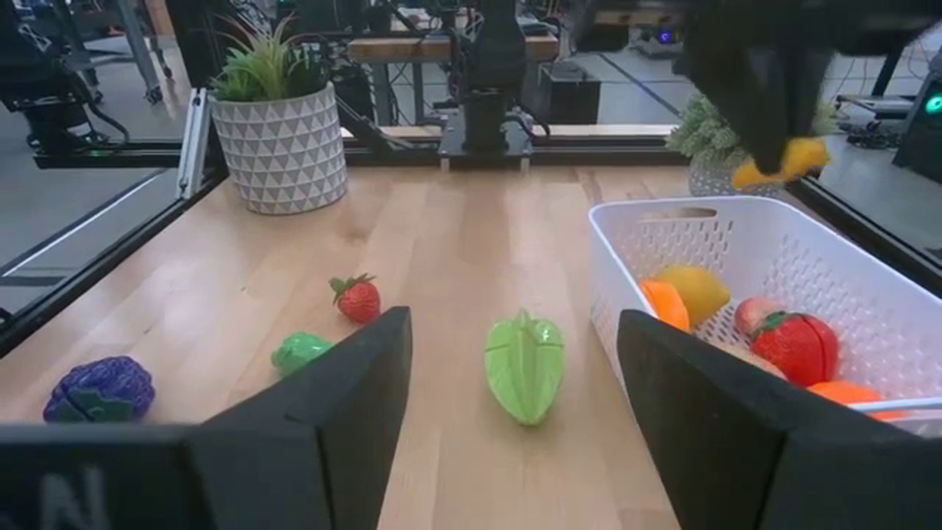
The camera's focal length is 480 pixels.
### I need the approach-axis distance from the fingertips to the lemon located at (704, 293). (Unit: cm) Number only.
20.8

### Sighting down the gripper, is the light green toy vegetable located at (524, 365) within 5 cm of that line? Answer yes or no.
No

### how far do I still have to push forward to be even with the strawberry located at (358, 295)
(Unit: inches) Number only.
9.2

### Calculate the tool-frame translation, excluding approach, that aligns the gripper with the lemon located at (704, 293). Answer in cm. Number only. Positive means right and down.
[+15.3, +8.2]

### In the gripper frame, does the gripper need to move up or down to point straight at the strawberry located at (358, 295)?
down

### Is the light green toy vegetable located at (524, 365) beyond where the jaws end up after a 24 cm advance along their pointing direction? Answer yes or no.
No

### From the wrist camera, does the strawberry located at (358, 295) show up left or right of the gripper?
left

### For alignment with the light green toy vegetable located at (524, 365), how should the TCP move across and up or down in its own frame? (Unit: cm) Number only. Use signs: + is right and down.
[+2.2, +10.2]

